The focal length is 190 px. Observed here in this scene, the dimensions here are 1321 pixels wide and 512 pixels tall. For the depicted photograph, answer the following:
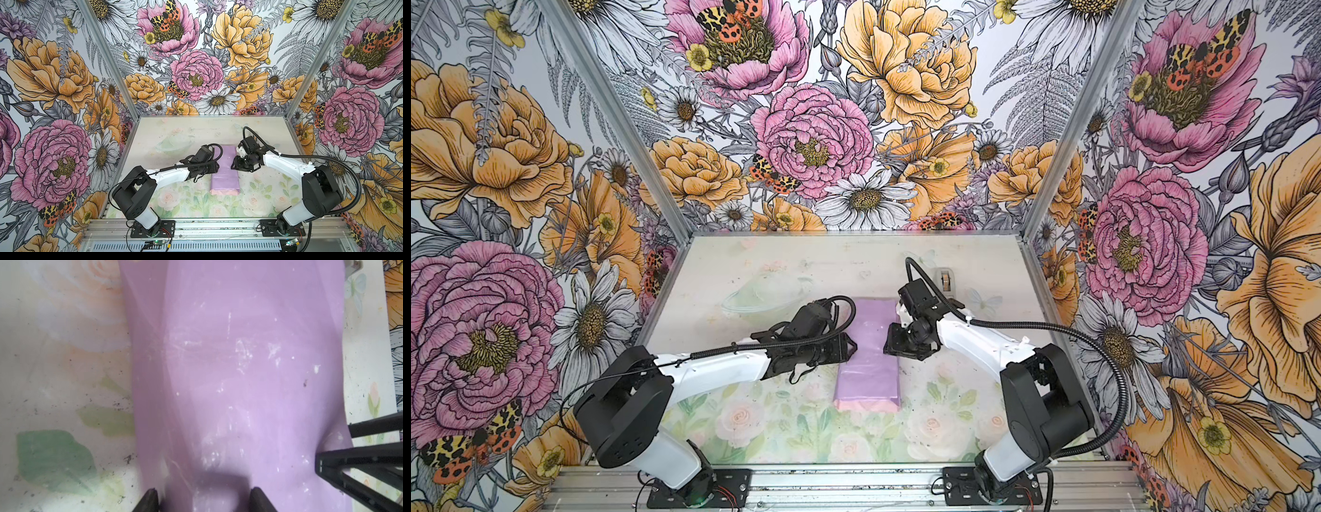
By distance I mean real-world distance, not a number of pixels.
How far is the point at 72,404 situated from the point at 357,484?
7.33 inches

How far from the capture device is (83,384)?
0.128m

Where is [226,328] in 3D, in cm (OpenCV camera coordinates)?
(1.0, -2.3, 8.1)

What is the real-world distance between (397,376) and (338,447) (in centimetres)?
54.5

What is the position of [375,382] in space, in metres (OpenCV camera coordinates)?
(0.347, -0.005, 0.376)

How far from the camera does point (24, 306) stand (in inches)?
4.56

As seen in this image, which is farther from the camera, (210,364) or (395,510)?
(395,510)

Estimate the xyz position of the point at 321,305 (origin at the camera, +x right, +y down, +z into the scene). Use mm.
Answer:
(69, -43, 110)

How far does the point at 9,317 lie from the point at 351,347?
17.05 inches

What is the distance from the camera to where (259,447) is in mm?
91

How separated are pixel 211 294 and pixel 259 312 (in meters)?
0.024

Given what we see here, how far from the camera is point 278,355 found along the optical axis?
0.093 meters

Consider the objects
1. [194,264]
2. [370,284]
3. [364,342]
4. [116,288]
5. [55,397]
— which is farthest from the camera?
[370,284]

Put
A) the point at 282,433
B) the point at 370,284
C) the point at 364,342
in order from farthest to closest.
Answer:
the point at 370,284 > the point at 364,342 > the point at 282,433

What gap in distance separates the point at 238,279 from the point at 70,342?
110mm

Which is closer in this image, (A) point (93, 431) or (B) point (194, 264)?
(B) point (194, 264)

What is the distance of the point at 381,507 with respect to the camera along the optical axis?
0.110 metres

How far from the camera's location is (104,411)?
5.24 inches

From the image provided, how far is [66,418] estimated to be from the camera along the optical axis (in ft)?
0.401

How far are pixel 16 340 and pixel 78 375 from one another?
1.38 inches

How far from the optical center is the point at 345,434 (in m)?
0.127

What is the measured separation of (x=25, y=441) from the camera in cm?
11.2

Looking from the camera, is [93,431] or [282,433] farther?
[93,431]
